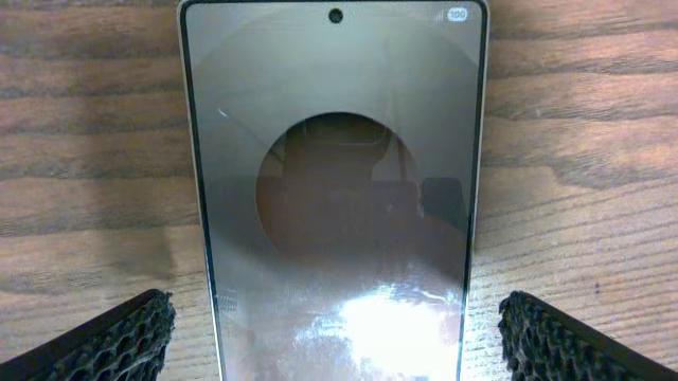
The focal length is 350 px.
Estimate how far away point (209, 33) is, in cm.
8.7
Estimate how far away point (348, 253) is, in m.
0.105
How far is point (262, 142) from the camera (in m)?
0.095
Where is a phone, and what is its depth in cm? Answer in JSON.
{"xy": [335, 86], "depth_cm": 9.2}
